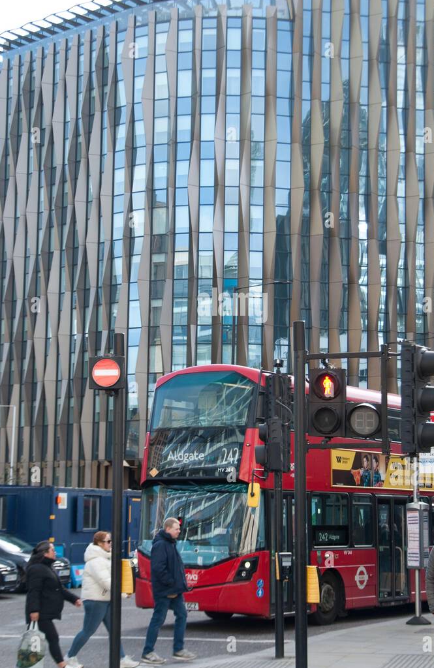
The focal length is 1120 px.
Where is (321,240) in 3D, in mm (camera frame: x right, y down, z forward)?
(5906, -5297, 63029)

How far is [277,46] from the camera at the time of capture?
64.2 metres

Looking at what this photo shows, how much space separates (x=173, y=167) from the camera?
6374 centimetres

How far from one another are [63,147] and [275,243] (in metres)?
15.4

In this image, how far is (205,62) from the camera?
211 ft

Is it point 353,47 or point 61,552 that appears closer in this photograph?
point 61,552

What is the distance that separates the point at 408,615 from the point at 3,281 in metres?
52.0

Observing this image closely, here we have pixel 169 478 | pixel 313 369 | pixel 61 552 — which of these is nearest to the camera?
pixel 313 369

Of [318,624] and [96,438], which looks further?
[96,438]

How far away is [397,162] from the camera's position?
64320 mm

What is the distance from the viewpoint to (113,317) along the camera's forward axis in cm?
6471

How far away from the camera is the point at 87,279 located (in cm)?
6637

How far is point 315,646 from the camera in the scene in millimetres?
15460

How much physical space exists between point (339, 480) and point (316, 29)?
49.1 meters

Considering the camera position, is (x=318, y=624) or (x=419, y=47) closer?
(x=318, y=624)

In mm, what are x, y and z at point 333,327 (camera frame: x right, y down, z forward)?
(6518, -384, 62512)

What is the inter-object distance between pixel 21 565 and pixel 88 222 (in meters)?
41.3

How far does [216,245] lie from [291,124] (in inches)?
326

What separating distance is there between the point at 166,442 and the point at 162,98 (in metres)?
48.2

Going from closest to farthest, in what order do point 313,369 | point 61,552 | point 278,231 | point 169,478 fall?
point 313,369 < point 169,478 < point 61,552 < point 278,231

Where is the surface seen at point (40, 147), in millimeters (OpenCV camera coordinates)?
(-11057, -11650, 69926)

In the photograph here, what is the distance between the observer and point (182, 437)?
18.6 m

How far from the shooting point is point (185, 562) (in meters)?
18.3
